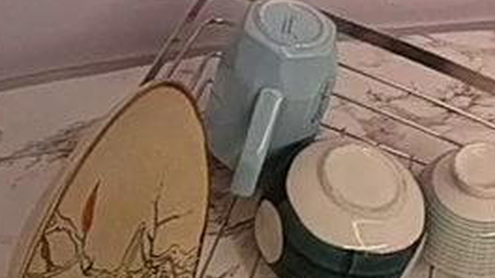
- For a robot that picked up the pale blue mug at pixel [274, 79], which way would it carry it to reach the cream bird-motif plate at pixel [104, 267], left or right in the frame?
- Left.
- vertically in the picture, does the pale blue mug at pixel [274, 79] go down or up to reach the cream bird-motif plate at pixel [104, 267]?
- Down.
- Looking at the gripper camera image, is the pale blue mug at pixel [274, 79] wider than 10 cm? True or false?
- False.
